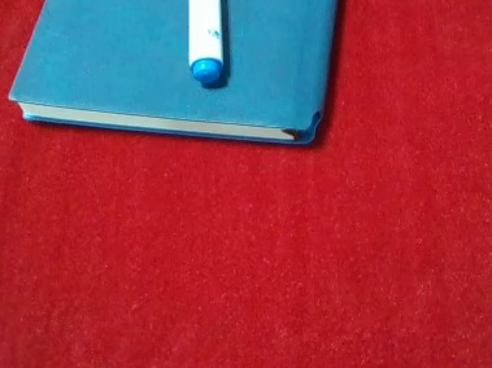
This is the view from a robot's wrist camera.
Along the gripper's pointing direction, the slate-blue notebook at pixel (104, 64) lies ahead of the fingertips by 27.2 centimeters.
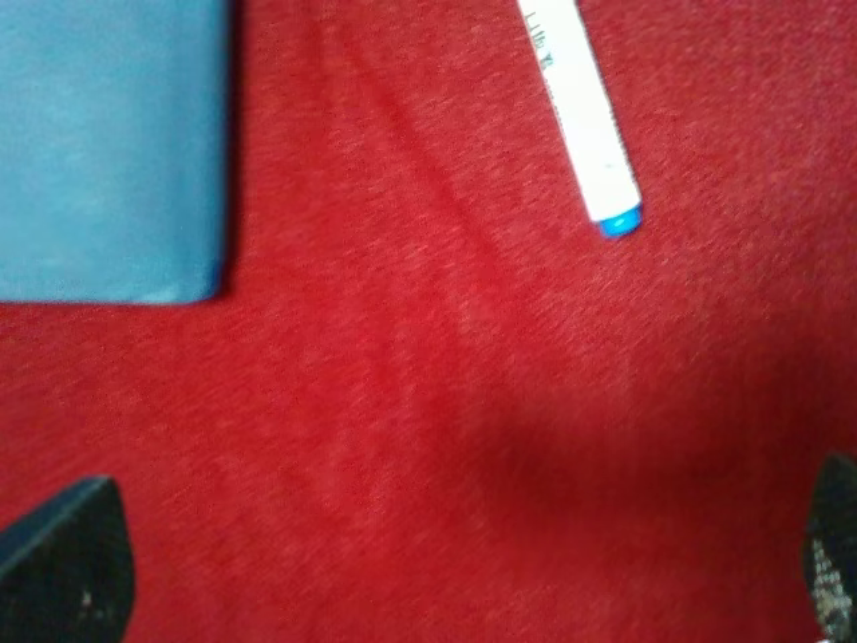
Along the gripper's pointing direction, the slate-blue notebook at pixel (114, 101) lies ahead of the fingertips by 14.5 centimeters.
